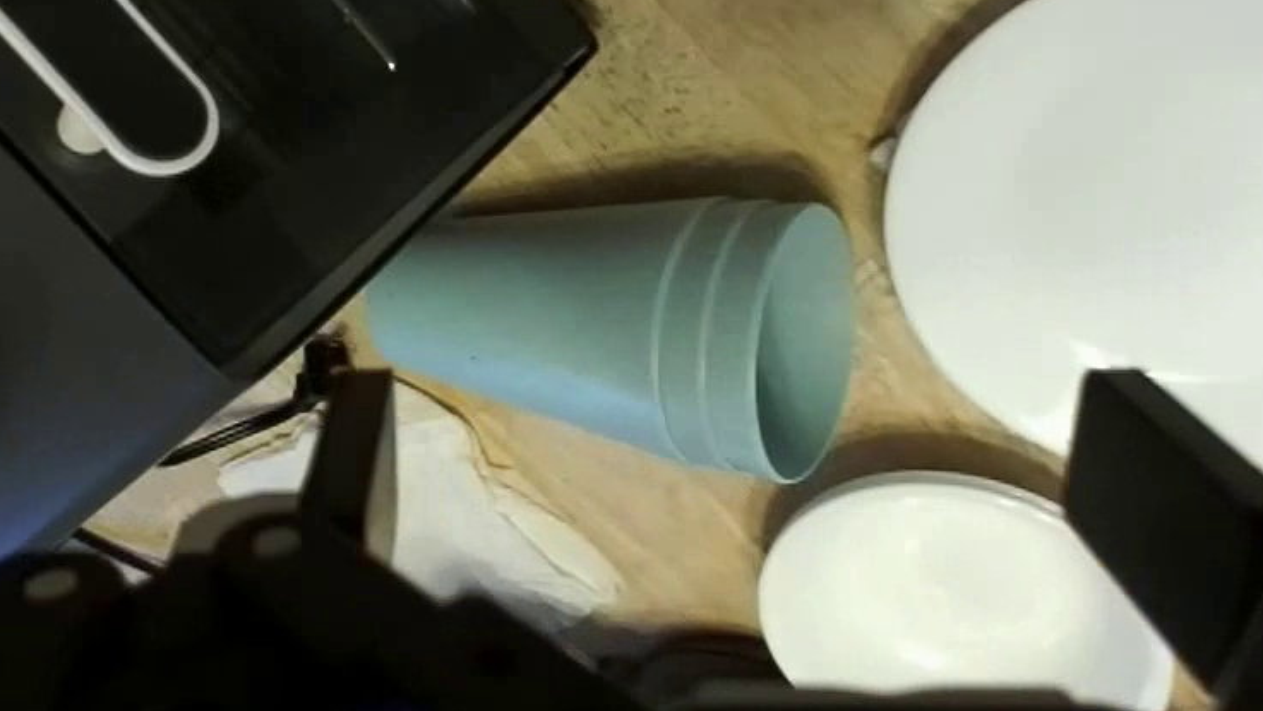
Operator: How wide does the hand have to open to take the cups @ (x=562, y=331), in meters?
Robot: roughly 0.076 meters
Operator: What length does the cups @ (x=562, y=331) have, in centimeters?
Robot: It's 17.3 centimeters long.
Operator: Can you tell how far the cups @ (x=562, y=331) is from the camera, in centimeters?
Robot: Maybe 40.0 centimeters.
